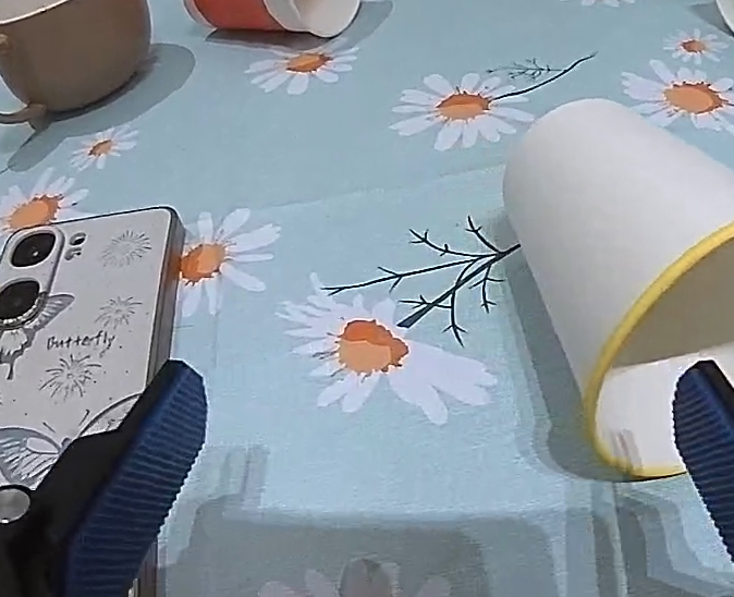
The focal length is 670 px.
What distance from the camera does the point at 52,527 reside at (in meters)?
0.076

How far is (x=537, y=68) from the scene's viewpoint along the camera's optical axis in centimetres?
29.8

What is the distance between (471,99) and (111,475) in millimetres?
244

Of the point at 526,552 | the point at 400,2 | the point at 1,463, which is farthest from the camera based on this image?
the point at 400,2

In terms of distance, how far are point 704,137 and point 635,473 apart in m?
0.158

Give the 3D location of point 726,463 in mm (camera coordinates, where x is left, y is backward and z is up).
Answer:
(-53, -89, -27)

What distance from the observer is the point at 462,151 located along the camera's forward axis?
0.858 ft

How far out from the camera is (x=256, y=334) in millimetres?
212

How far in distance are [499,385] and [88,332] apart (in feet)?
0.427

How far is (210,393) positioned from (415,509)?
0.072 m

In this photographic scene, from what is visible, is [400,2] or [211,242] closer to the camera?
[211,242]

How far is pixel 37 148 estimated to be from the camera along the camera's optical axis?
32.2cm

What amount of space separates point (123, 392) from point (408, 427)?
0.084 meters

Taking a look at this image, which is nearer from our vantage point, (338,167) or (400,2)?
(338,167)

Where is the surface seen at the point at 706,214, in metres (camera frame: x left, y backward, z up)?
(-0.065, -0.117, 0.015)

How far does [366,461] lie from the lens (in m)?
0.176

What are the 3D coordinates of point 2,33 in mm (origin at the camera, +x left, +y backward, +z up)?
(190, -287, 125)

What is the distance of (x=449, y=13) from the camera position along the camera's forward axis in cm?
35.2

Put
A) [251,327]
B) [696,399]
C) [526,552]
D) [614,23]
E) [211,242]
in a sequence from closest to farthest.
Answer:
[696,399]
[526,552]
[251,327]
[211,242]
[614,23]

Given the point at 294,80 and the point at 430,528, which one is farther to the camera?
the point at 294,80

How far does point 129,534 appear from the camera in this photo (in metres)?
0.088

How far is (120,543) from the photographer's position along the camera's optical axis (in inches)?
3.37

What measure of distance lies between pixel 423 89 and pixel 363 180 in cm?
7.0
